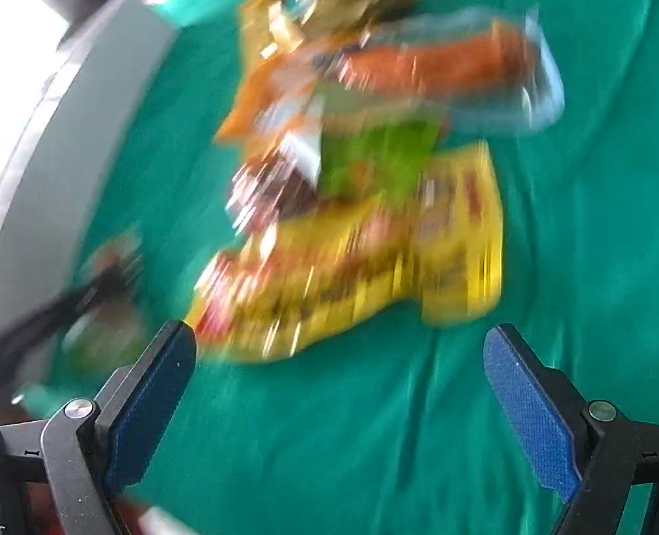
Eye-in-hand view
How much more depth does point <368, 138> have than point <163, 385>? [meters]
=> 0.064
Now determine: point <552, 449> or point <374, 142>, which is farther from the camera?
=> point <374, 142>
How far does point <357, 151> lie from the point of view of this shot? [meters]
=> 0.156
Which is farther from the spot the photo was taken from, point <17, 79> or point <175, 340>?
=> point <17, 79>
